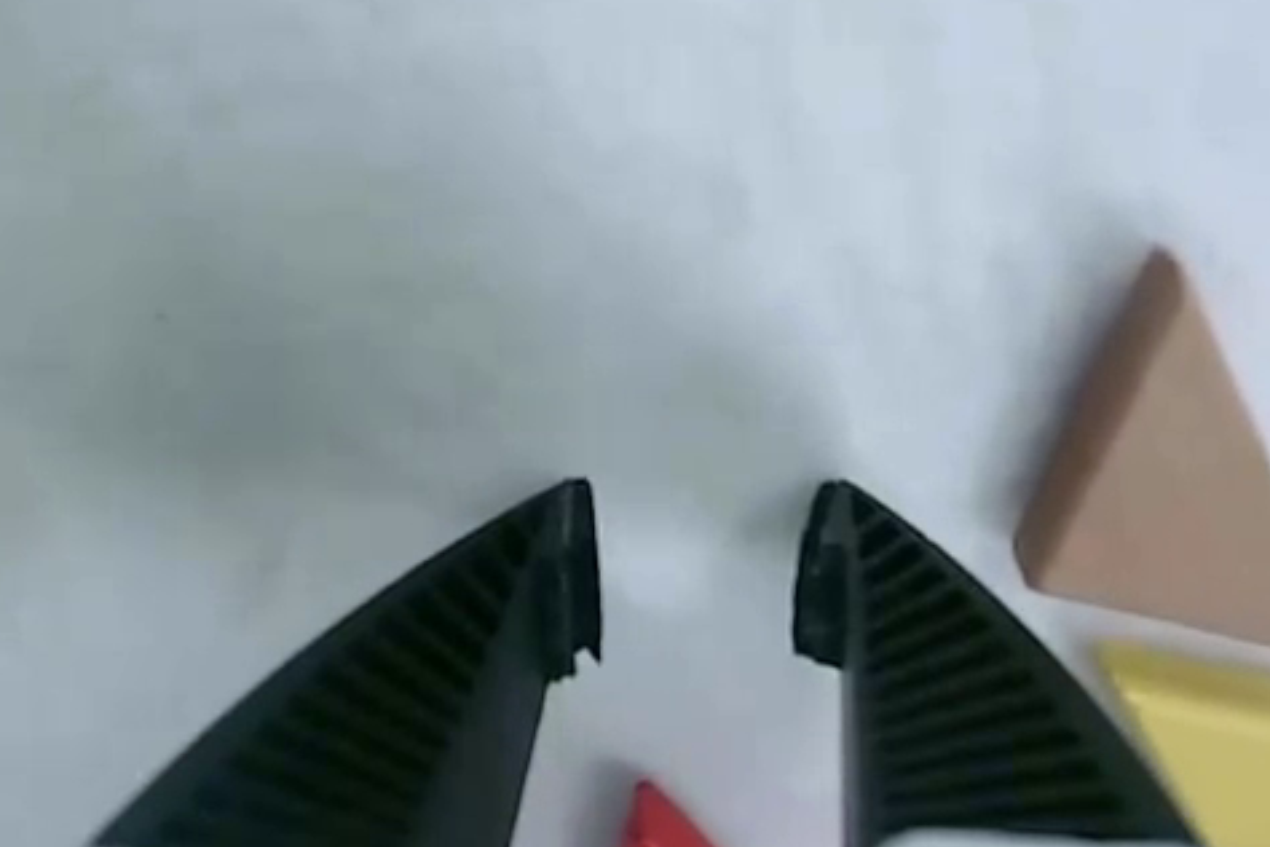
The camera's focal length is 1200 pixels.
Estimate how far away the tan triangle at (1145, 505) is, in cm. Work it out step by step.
True span ≈ 2.5 cm
Edge pixels: (1016, 563), (1266, 452)
Span in pixels = √((1266 − 1016)² + (563 − 452)²) = 274 px
Distance = focal length × true span ÷ span in pixels = 1200 × 2.5 ÷ 274 = 10.9 cm
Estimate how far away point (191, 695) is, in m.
0.139
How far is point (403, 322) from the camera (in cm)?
11.6
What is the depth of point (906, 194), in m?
0.107
